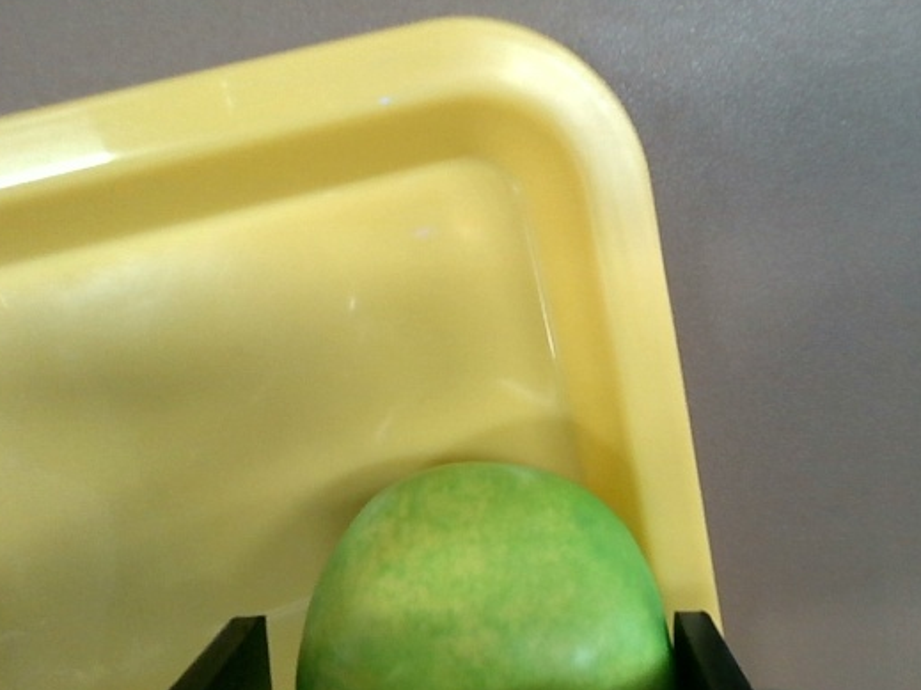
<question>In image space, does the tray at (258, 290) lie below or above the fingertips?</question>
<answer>above</answer>
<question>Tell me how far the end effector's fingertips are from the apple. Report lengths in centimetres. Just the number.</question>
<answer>4.8</answer>
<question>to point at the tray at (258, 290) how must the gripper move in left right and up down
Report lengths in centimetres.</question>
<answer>5.0 left / 8.0 up</answer>
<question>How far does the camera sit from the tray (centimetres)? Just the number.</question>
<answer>16.2</answer>
